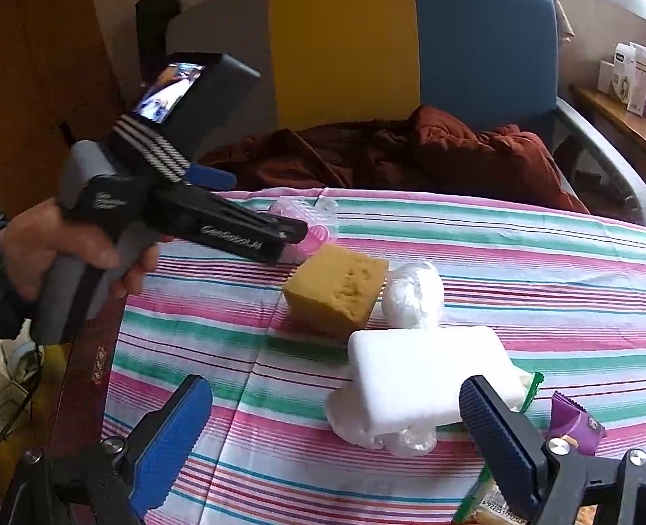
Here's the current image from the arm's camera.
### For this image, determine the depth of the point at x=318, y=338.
23.7 centimeters

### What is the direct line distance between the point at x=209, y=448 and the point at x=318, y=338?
11.3 centimeters

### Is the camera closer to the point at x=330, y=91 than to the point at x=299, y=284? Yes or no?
no

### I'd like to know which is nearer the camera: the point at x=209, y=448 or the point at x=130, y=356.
the point at x=209, y=448

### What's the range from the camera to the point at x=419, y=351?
16.4 centimeters

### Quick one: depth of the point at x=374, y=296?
22.5 centimeters

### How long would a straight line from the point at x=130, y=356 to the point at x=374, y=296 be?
21.7 centimeters

